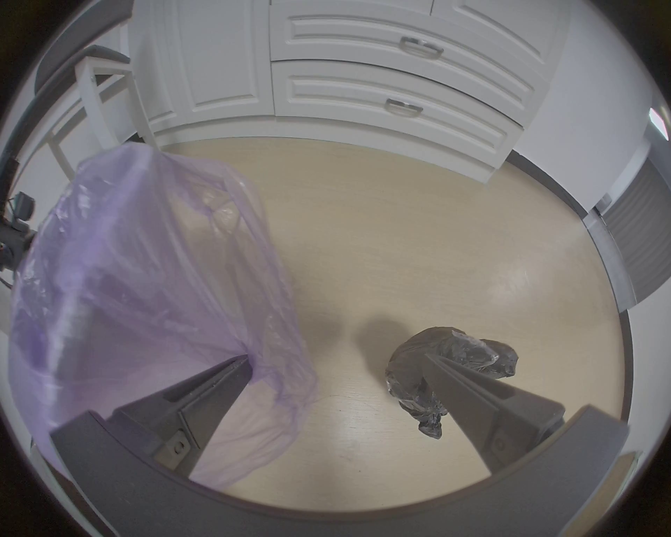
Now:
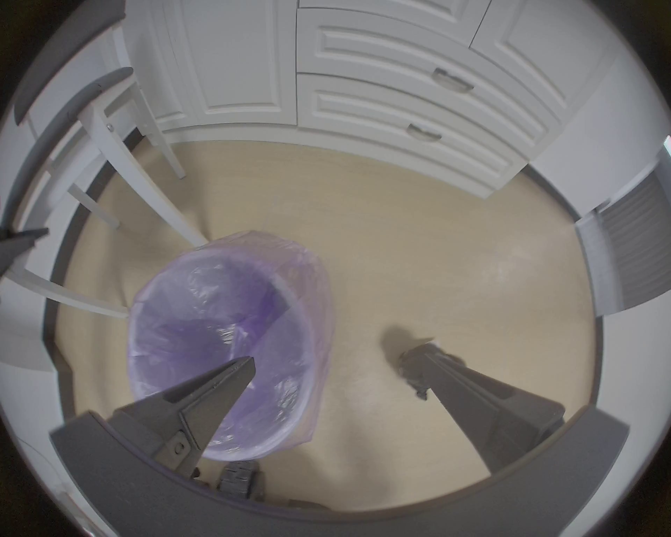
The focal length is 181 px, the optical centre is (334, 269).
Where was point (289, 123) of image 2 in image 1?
[267, 114]
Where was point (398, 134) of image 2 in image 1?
[377, 112]
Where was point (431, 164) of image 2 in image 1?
[418, 144]
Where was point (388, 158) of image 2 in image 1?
[370, 143]
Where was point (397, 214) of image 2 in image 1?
[381, 189]
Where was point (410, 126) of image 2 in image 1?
[388, 101]
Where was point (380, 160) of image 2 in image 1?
[362, 146]
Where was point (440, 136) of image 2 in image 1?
[421, 109]
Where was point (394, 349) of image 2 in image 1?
[378, 353]
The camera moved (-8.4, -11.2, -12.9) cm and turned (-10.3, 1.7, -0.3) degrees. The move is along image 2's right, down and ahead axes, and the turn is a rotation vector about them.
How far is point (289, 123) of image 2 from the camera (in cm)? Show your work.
In image 1: (267, 114)
Lens distortion: too large to triangulate
Depth: about 49.0 cm
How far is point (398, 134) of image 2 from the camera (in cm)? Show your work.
In image 1: (377, 112)
Lens distortion: too large to triangulate
Depth: about 46.9 cm
